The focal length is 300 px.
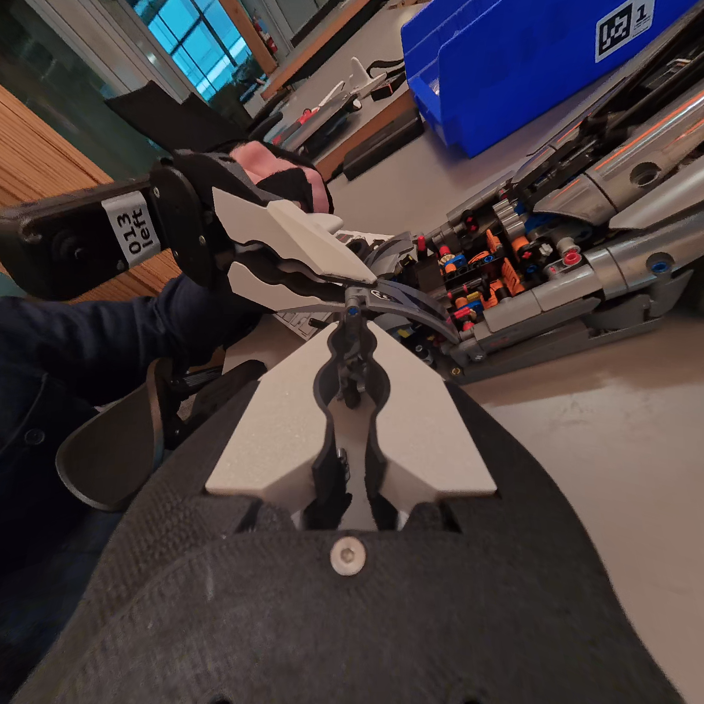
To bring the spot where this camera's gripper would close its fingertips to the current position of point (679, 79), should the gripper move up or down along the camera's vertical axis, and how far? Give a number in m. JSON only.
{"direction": "up", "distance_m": 0.090}

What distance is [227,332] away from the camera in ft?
1.310

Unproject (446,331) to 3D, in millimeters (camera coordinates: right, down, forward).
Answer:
(47, -10, 146)

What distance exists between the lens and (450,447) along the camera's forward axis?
7.3 centimetres

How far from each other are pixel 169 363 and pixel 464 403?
0.833 feet

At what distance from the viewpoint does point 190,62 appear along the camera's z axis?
4541 mm

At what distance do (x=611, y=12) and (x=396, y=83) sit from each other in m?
0.319

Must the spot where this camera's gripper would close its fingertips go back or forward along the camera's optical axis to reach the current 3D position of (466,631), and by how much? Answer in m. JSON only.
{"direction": "back", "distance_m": 0.111}

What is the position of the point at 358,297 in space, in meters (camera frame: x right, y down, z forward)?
(0.003, -0.026, 0.140)

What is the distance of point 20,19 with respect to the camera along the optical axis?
2.733 metres

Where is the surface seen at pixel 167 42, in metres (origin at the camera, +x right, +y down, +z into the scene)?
(-2.728, -4.567, 4.356)

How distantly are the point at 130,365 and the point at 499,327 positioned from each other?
39.6 centimetres

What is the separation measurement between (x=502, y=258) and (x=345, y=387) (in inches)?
5.09

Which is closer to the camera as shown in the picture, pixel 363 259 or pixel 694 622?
pixel 694 622

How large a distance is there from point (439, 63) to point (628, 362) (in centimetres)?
27.8

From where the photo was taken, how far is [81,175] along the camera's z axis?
1.590 ft

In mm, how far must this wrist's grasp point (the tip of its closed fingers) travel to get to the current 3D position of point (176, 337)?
330

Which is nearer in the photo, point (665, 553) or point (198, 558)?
point (198, 558)

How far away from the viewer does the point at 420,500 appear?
0.216ft

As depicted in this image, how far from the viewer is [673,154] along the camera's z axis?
0.112 meters

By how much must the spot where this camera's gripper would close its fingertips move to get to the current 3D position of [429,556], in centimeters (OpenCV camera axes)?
(1.3, 4.9, -10.3)

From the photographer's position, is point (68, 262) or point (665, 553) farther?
point (68, 262)

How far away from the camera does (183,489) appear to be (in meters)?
0.063

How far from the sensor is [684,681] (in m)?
0.096

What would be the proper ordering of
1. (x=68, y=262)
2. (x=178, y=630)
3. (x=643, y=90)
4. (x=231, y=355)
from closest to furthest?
(x=178, y=630), (x=643, y=90), (x=68, y=262), (x=231, y=355)

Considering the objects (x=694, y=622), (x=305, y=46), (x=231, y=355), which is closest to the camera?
(x=694, y=622)
